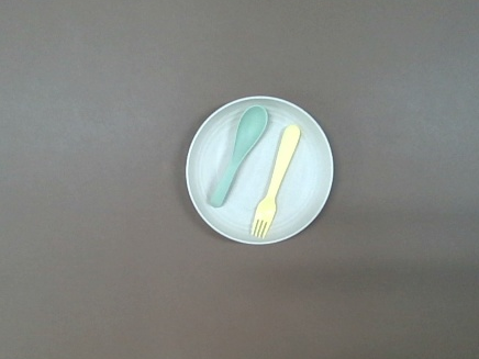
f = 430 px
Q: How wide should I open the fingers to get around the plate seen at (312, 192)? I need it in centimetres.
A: 20.2 centimetres
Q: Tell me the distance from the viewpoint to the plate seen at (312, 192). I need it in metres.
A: 0.598 metres
